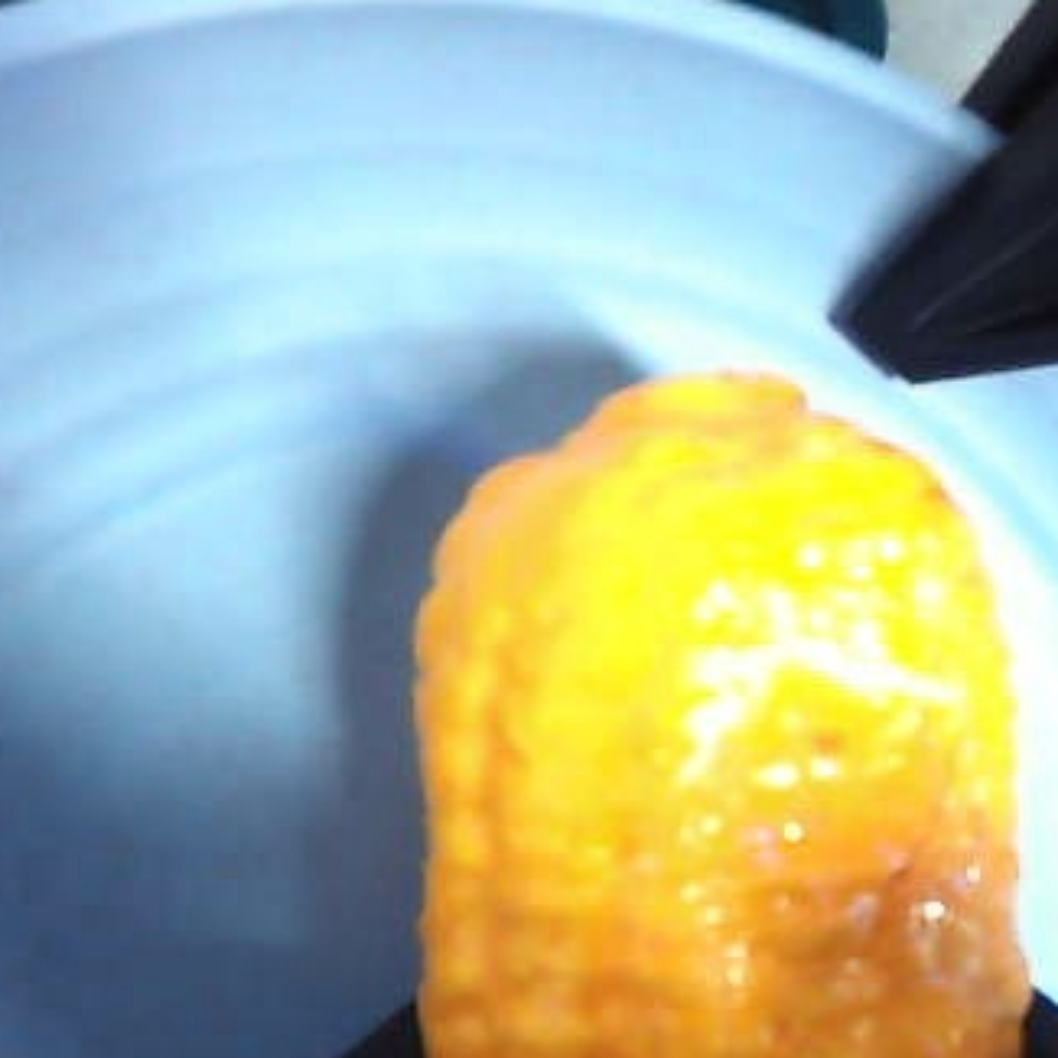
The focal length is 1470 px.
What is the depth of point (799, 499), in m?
0.098
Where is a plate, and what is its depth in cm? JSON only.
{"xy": [115, 314], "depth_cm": 11.5}
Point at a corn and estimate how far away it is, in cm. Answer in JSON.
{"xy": [724, 994], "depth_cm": 9.2}
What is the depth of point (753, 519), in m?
0.097
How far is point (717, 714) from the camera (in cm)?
9.3
